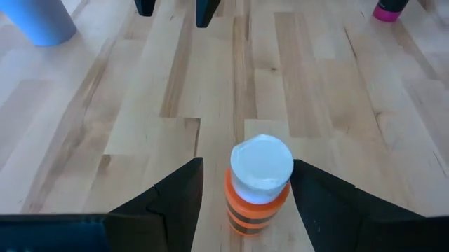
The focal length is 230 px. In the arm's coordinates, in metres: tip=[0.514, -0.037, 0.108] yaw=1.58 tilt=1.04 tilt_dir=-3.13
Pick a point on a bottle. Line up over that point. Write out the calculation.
Bottle: at (386, 13)
Where the gripper would land: (247, 167)
Error right in the image ≈ 0.210 m
Error up in the image ≈ 0.267 m
Image right, in the arm's axes = (cos(yaw), sin(yaw)) = (cos(1.58), sin(1.58)) = (-0.009, 1.000)
Image up, in the arm's axes = (-sin(yaw), cos(yaw)) = (-1.000, -0.009)
Move = error right · image right + error up · image up = 0.210 · (-0.009, 1.000) + 0.267 · (-1.000, -0.009) = (-0.269, 0.208) m
Goal = tip + move = (0.514, -0.037) + (-0.269, 0.208) = (0.245, 0.171) m
Length of the move = √((-0.269)² + 0.208²) = 0.340 m
Lined up to begin with (within 0.02 m)? 0.340 ≥ 0.02, so no
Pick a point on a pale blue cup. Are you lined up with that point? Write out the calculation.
Pale blue cup: at (41, 17)
Where the gripper would land: (247, 167)
Error right in the image ≈ -0.237 m
Error up in the image ≈ 0.221 m
Image right, in the arm's axes = (cos(yaw), sin(yaw)) = (cos(1.58), sin(1.58)) = (-0.009, 1.000)
Image up, in the arm's axes = (-sin(yaw), cos(yaw)) = (-1.000, -0.009)
Move = error right · image right + error up · image up = -0.237 · (-0.009, 1.000) + 0.221 · (-1.000, -0.009) = (-0.219, -0.239) m
Goal = tip + move = (0.514, -0.037) + (-0.219, -0.239) = (0.295, -0.276) m
Length of the move = √((-0.219)² + (-0.239)²) = 0.324 m
Lined up (within 0.02 m)? 0.324 ≥ 0.02, so no
